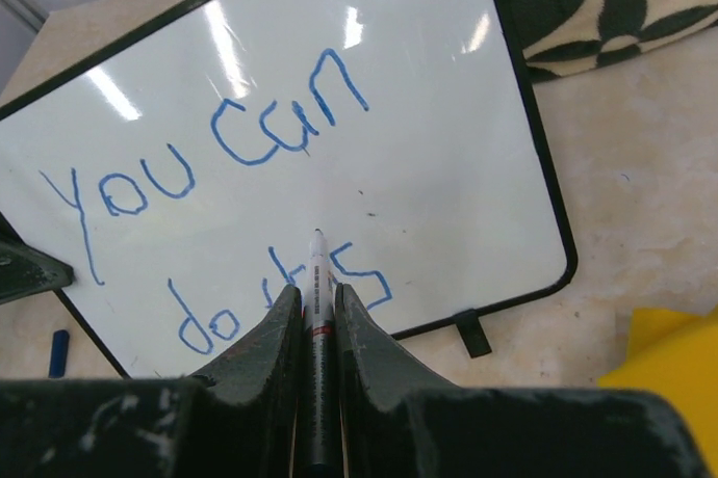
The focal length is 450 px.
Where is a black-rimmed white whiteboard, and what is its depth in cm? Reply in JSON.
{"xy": [305, 106], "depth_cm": 21.9}
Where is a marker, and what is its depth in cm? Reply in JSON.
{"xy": [316, 439], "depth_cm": 8.1}
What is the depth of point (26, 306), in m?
0.447
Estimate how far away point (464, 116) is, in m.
0.216
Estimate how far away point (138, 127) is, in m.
0.230
